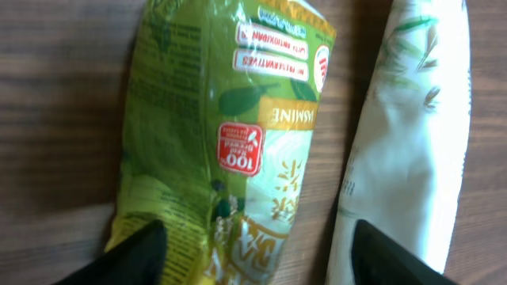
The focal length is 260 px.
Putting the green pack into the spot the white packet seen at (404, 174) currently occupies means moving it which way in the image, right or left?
Right
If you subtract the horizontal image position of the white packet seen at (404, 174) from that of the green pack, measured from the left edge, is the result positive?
No
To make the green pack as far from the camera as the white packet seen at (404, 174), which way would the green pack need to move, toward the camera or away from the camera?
Away from the camera
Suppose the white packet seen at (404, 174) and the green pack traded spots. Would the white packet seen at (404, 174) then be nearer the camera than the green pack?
Yes
